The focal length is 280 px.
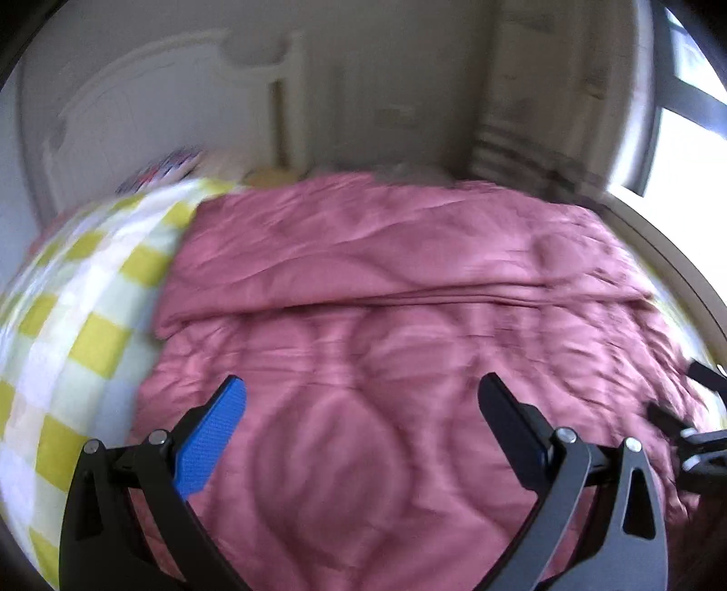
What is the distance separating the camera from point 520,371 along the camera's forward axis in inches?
5.84

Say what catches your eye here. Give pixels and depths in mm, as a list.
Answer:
- folded pink quilt (385, 282): 186 mm

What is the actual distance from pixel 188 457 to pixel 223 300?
143mm

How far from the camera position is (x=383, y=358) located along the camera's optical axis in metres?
0.160

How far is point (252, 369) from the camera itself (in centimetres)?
15.1

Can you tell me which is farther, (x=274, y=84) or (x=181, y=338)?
(x=274, y=84)

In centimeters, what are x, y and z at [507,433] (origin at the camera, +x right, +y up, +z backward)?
(4.9, -4.6, -7.9)

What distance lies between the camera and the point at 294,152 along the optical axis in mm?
984

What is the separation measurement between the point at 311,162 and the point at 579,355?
1.133 metres

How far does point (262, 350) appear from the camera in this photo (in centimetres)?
16.1

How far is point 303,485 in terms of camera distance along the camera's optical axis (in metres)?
0.106

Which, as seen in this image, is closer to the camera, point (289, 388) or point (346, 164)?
point (289, 388)

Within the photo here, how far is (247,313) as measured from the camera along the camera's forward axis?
18.1 cm

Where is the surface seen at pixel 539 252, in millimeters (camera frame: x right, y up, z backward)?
(167, 44, -226)

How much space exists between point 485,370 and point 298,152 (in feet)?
3.611

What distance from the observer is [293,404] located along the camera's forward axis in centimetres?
13.7

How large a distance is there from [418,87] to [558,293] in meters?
1.076

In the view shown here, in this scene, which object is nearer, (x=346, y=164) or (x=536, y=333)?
(x=536, y=333)
